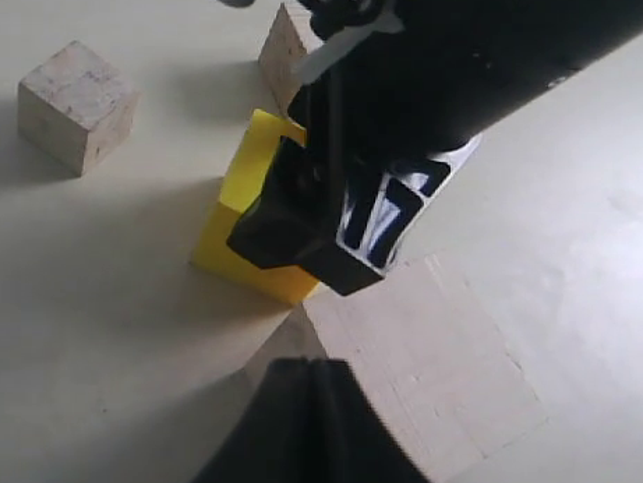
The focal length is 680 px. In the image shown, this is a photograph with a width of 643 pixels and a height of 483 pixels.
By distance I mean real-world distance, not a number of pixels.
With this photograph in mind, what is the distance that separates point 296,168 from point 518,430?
0.137 m

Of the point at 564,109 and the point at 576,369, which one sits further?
the point at 564,109

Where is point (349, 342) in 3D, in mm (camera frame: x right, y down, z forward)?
(10, 38, 260)

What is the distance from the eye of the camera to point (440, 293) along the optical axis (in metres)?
0.286

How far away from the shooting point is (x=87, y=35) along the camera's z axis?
1.258 feet

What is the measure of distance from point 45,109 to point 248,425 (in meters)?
0.264

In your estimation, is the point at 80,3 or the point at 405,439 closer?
the point at 405,439

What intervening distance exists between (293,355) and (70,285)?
0.112m

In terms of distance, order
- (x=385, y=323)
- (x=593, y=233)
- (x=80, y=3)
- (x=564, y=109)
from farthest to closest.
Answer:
(x=564, y=109), (x=593, y=233), (x=80, y=3), (x=385, y=323)

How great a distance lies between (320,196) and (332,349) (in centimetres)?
6.6

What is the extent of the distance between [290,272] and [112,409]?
9.8cm

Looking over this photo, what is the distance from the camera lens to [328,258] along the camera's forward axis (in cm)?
22.3

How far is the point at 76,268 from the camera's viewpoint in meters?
0.317

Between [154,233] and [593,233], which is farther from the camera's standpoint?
[593,233]

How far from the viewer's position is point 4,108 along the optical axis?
0.343 metres

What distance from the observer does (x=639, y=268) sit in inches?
18.19

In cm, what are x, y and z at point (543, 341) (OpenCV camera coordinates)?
(12.8, 5.7, 40.2)

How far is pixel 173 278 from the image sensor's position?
0.333m

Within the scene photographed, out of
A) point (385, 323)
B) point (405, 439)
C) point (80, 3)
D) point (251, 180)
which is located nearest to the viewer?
point (405, 439)

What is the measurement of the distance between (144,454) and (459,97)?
0.196 metres

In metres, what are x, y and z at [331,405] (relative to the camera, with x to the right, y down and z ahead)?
(0.001, 0.023, 0.098)

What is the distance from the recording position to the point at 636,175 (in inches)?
20.09

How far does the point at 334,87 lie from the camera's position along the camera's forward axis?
0.210 metres
